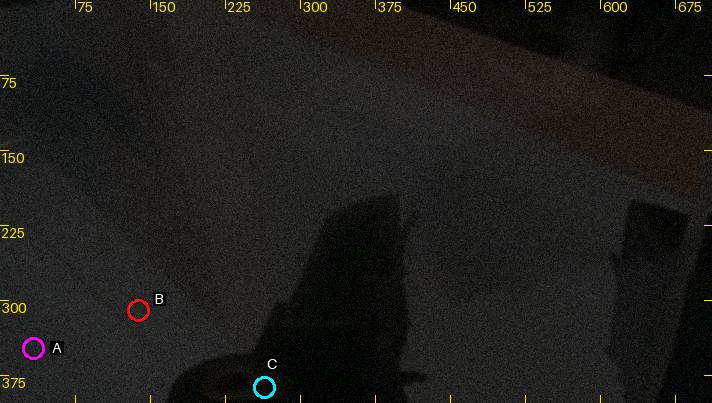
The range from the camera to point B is 11.2 in.
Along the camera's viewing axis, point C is 2.9 in out.
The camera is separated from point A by 11.0 in.
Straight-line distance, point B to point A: 1.5 in.
